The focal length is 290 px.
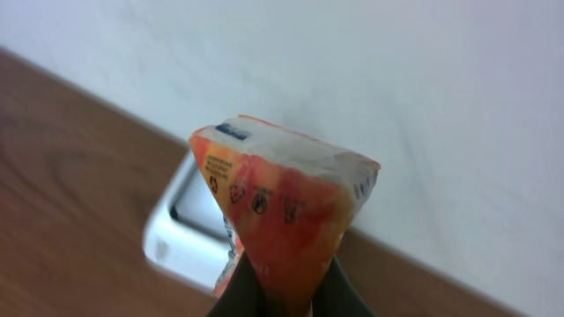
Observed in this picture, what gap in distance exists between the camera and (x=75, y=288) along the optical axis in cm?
25.5

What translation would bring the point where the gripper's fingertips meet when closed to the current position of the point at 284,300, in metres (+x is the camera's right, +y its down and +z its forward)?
(0.001, -0.001, -0.027)

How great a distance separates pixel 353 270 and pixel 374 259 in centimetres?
3.6

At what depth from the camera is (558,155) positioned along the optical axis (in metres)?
0.23

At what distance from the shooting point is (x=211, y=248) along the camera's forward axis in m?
0.25

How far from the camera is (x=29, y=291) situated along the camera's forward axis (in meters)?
0.24

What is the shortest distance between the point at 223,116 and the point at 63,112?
0.22 m

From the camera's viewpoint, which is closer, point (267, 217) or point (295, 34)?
point (267, 217)

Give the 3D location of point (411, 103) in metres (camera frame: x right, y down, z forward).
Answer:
(0.115, -0.047, 0.247)

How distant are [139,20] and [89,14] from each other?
6.7 centimetres

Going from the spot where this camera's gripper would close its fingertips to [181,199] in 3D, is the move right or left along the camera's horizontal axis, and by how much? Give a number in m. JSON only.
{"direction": "left", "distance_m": 0.090}

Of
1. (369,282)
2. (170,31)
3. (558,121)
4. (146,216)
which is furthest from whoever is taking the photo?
(369,282)

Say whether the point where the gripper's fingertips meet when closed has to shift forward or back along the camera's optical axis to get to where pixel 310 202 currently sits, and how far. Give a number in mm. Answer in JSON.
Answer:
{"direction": "back", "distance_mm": 29}

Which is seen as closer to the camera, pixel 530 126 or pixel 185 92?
pixel 530 126

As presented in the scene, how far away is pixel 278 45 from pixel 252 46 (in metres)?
0.03

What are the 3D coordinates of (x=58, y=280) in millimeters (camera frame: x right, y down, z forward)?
(-199, 111, 255)

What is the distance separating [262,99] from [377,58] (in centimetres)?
12.0

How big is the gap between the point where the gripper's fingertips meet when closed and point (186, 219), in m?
0.18

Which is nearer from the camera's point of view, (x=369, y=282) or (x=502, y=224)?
(x=502, y=224)

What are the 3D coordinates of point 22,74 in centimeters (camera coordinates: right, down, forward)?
(-35.0, -11.3, 38.6)

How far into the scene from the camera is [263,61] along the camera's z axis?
0.27 meters

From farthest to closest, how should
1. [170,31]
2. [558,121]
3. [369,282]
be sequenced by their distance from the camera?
1. [369,282]
2. [170,31]
3. [558,121]

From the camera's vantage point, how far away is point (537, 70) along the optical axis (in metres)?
0.20

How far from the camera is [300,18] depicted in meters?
0.23

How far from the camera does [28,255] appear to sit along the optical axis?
260 mm

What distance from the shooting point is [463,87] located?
225 millimetres

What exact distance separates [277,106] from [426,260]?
0.28 m
